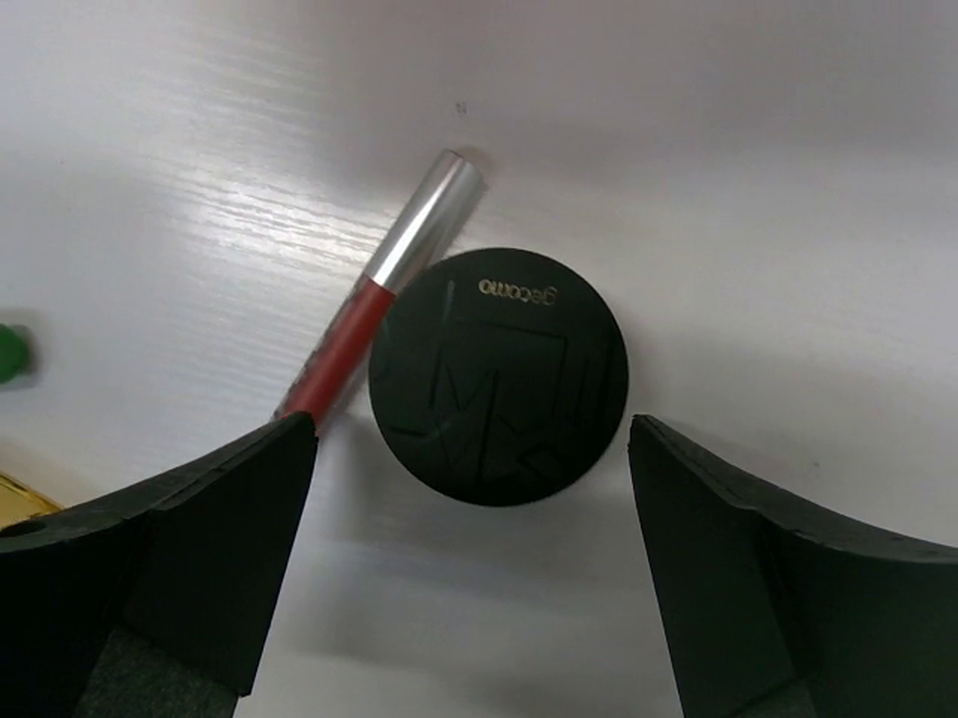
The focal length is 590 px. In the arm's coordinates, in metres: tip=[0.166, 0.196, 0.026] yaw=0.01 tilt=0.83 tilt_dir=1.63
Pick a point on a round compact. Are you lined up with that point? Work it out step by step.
Round compact: at (500, 365)
Spot straight below the gripper: (469, 430)
Offset right in the image ≈ 0.008 m
Offset up in the image ≈ 0.017 m
Image right, in the arm's axes = (cos(yaw), sin(yaw)) = (cos(0.01), sin(0.01)) = (1.000, 0.010)
Image up, in the arm's axes = (-sin(yaw), cos(yaw)) = (-0.010, 1.000)
Move = offset right × image right + offset up × image up = 0.008 × (1.000, 0.010) + 0.017 × (-0.010, 1.000) = (0.008, 0.017) m
New position = tip + move = (0.166, 0.196) + (0.008, 0.017) = (0.174, 0.213) m
Length of the move = √(0.008² + 0.017²) = 0.019 m
Lined up (within 0.02 m)? 0.019 < 0.02, so yes
